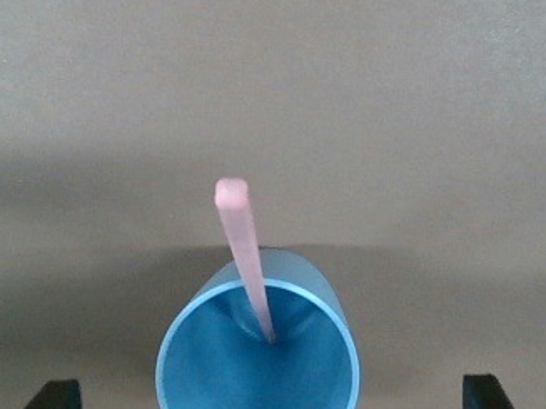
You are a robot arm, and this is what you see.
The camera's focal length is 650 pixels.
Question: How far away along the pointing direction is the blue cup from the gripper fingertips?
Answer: approx. 12.6cm

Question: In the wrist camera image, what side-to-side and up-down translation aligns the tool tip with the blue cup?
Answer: left: 1.6cm; down: 7.4cm

